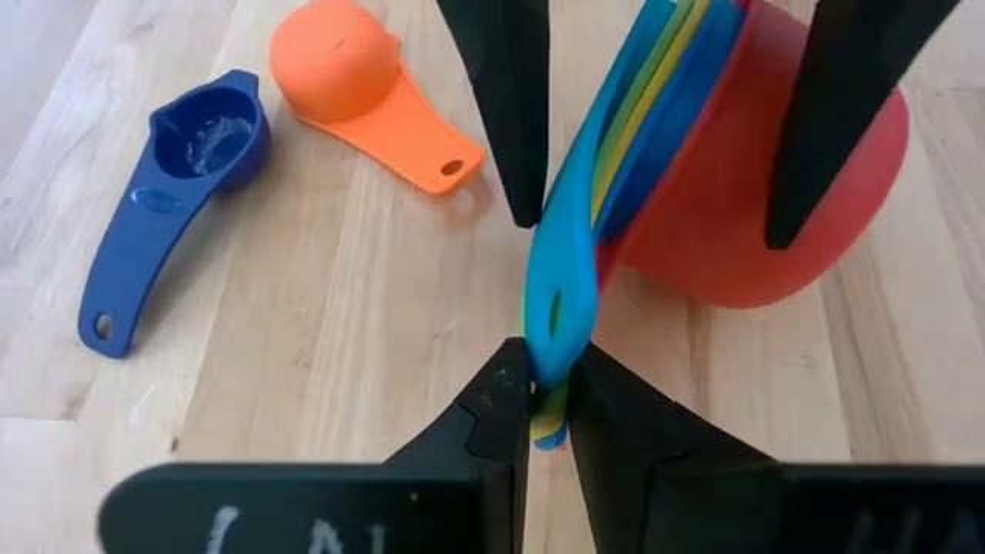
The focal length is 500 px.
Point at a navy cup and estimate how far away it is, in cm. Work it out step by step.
Position in the image: (170, 193)
Endpoints: (77, 322), (253, 73)
Apparent span = sqrt((253 - 77)**2 + (322 - 73)**2) = 305 px
Physical span ~ 12.8 cm
Distance = focal length * physical span / apparent span = 500 * 12.8 / 305 = 21.0 cm
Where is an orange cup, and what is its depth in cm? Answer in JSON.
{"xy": [362, 77], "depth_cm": 22.2}
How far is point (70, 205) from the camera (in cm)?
23.8
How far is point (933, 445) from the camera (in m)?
0.156
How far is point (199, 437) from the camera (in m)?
0.185
